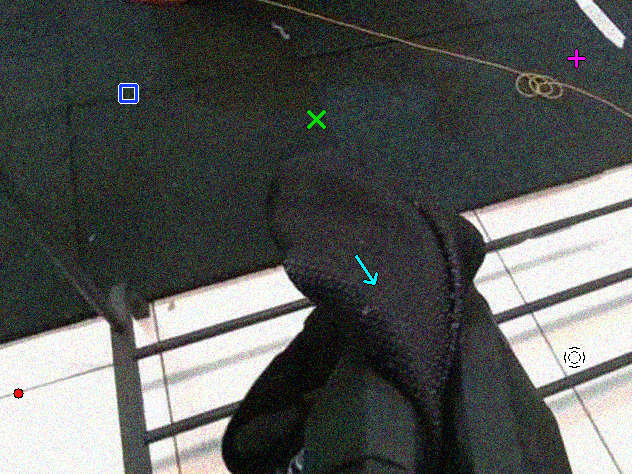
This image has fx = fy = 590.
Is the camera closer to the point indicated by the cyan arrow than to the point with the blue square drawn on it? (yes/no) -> yes
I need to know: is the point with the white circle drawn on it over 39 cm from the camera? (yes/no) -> yes
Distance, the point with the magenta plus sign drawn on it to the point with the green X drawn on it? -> Somewhere around 54.7 cm.
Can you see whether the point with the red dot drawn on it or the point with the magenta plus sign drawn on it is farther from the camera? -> The point with the magenta plus sign drawn on it is further away.
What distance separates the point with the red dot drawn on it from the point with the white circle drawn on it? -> I'd say 75.8 cm.
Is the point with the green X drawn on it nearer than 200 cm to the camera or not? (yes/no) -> yes
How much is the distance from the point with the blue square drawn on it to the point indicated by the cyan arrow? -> approx 112.4 cm
